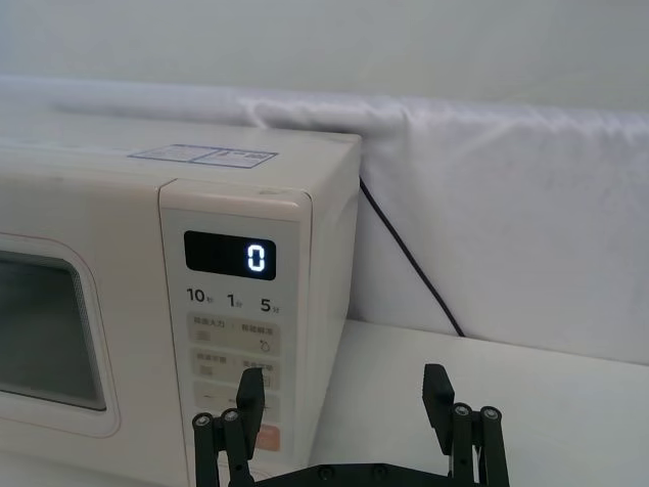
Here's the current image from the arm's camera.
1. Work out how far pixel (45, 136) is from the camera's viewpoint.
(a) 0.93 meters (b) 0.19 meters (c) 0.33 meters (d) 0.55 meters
c
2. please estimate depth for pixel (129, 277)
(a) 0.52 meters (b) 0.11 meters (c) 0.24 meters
c
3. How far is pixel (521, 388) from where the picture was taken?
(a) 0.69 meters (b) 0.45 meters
b
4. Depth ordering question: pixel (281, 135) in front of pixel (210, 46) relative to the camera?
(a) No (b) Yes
b
